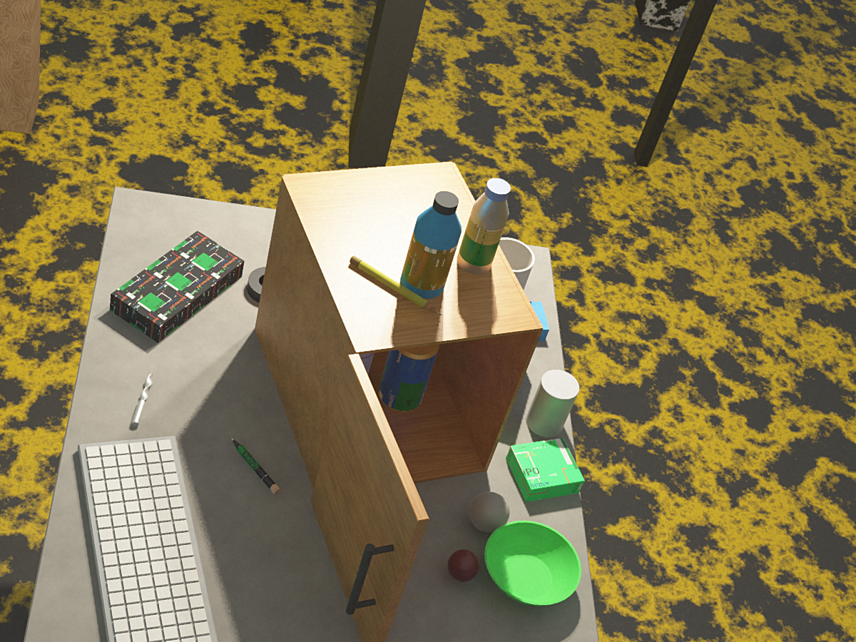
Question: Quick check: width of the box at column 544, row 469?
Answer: 0.09 meters

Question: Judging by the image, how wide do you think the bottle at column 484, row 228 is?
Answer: 0.05 meters

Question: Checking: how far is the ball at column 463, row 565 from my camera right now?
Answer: 1.82 meters

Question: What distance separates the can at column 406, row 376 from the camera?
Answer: 1.96 meters

